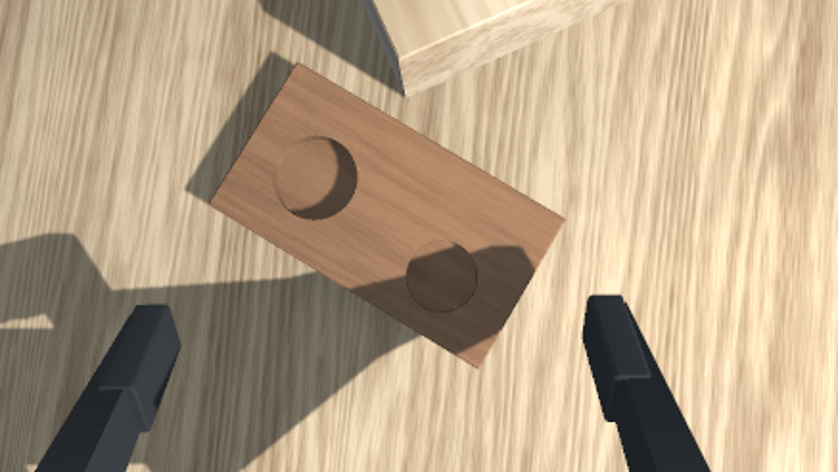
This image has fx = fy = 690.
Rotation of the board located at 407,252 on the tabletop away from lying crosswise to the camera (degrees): 31
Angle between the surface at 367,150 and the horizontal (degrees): 0
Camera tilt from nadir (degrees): 3
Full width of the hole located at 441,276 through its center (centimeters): 2
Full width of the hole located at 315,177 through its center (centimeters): 2
